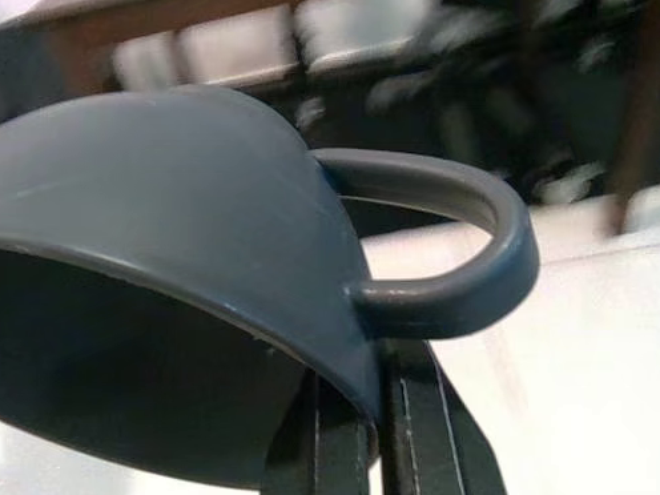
| 3D dist point x=184, y=447 to point x=470, y=445 (inches) | 3 |
| 3D dist point x=547, y=450 to point x=418, y=324 (inches) | 33 |
| 3D dist point x=165, y=413 to point x=526, y=280 (inches) | 4 |
| point x=418, y=324 camera range (inches) | 3 |
| point x=470, y=445 camera range (inches) | 3 |
| point x=526, y=280 distance from lens (inches) | 3 |
